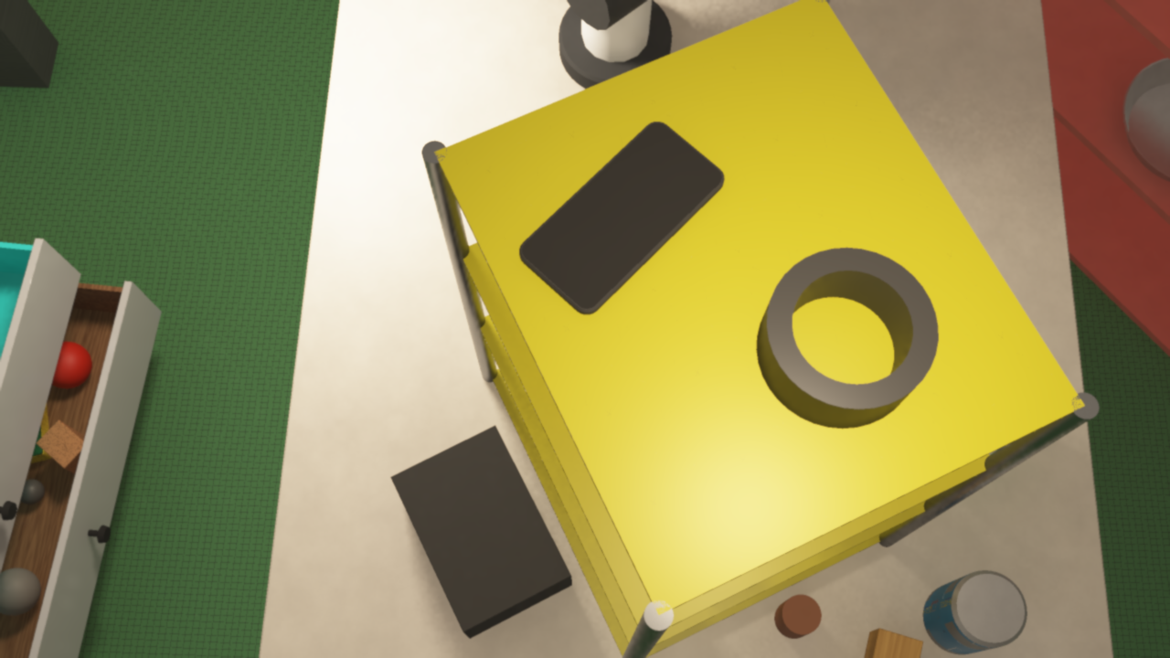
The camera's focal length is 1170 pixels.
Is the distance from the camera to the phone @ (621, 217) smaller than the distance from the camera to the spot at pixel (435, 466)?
yes
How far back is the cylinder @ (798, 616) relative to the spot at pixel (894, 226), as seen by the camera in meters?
0.38
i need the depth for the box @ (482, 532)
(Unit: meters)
1.20
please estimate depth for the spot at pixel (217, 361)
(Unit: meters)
2.10
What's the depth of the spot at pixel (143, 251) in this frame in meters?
2.17
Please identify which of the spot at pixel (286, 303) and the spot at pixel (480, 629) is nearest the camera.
spot at pixel (480, 629)
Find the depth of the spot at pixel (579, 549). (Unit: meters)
1.26
